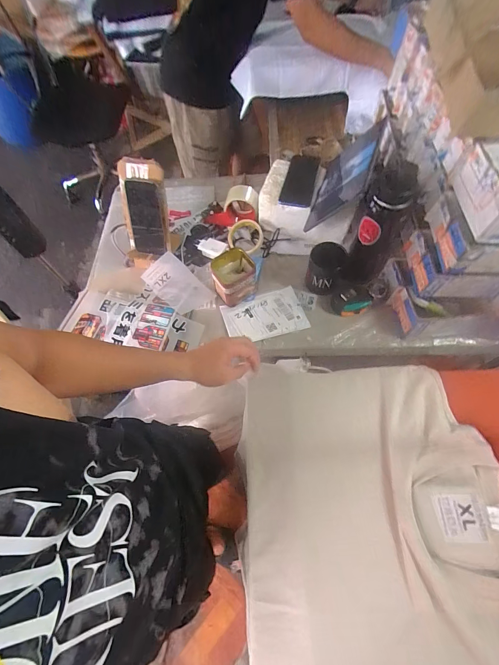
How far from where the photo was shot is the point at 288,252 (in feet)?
2.750

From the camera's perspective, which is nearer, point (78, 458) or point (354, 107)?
point (78, 458)

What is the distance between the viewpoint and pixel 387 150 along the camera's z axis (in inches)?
31.66

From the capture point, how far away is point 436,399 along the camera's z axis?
462 millimetres

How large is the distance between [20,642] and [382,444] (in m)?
0.427

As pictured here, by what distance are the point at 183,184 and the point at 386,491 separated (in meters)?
0.985

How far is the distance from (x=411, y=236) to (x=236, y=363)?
0.460 metres

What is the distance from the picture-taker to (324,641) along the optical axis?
0.344 metres

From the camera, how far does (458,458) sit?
1.401ft

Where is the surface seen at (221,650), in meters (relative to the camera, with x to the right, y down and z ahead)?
(-0.097, 1.111, 0.998)

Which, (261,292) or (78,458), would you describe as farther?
(261,292)

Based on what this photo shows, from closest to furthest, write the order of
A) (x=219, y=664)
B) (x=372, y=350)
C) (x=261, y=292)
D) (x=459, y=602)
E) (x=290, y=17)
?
(x=459, y=602)
(x=372, y=350)
(x=261, y=292)
(x=219, y=664)
(x=290, y=17)

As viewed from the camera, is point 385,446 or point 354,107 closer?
point 385,446

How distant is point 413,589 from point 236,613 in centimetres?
101.6

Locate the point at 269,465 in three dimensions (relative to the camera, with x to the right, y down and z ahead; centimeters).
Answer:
(3.0, 20.7, 45.8)

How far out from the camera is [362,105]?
1.095 metres

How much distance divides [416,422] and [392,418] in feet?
0.114

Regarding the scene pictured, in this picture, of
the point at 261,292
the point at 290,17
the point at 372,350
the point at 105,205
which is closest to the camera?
the point at 372,350

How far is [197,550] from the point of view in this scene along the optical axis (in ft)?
1.527

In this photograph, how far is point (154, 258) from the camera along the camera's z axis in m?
0.763

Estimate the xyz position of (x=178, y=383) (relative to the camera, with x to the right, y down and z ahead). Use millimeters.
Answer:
(-202, 146, 841)

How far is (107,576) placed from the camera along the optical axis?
0.250 metres

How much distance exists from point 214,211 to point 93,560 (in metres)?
0.824
